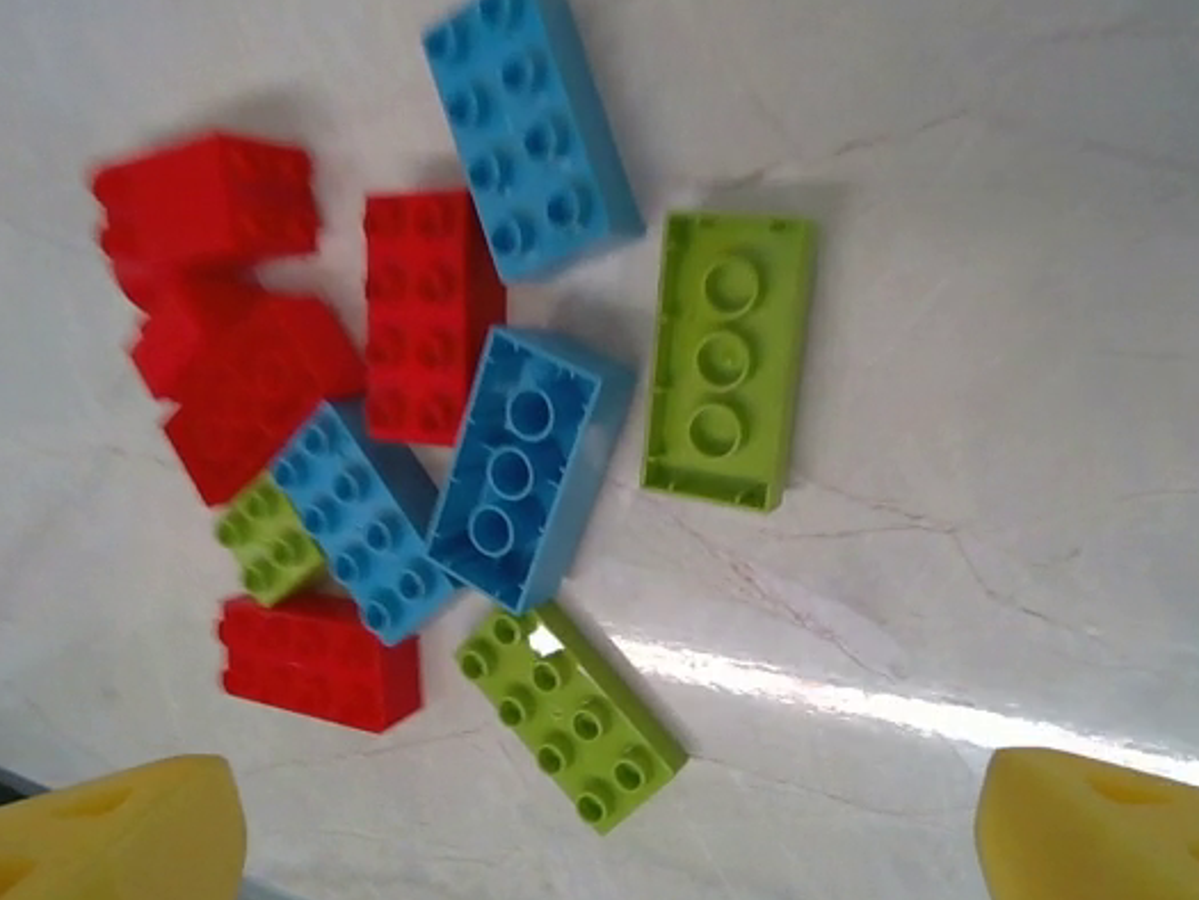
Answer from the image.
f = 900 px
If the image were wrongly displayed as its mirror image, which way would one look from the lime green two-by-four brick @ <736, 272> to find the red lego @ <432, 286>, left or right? Right
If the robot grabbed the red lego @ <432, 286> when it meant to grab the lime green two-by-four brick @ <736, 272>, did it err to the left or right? Left
